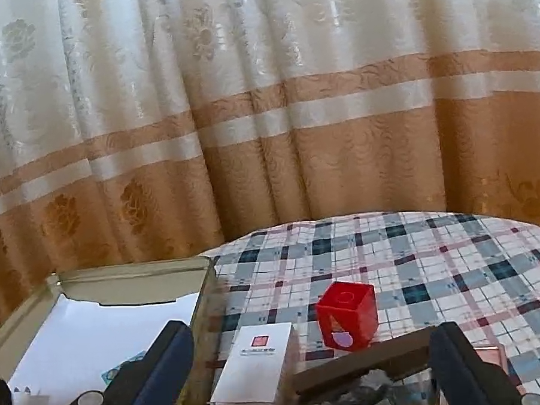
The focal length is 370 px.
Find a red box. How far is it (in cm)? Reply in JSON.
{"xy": [346, 306], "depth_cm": 24.5}
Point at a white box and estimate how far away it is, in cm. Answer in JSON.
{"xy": [255, 372], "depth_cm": 21.7}
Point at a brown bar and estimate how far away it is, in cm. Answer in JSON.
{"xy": [366, 363], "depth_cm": 20.8}
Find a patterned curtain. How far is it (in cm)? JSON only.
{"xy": [306, 85], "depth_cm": 43.6}
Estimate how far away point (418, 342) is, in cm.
21.7
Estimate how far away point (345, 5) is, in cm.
40.7
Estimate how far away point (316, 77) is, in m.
0.43
